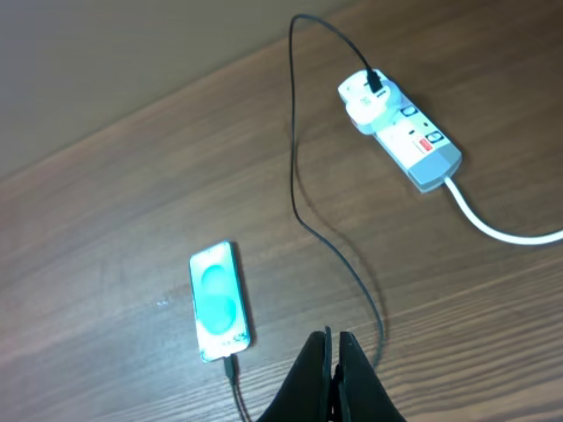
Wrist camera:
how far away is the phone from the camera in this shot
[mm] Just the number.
474

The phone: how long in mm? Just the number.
147

